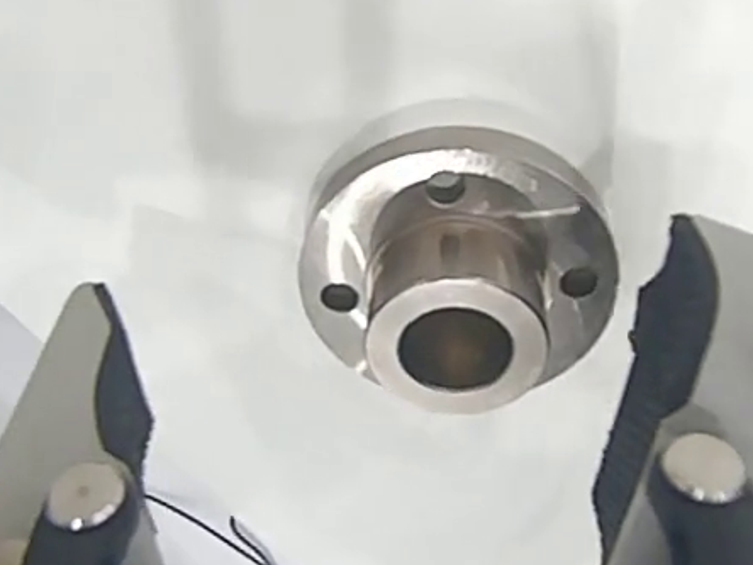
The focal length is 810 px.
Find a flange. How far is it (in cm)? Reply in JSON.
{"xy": [460, 285], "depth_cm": 12.4}
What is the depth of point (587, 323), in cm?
14.3
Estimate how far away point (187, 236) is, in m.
0.150
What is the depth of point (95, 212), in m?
0.148
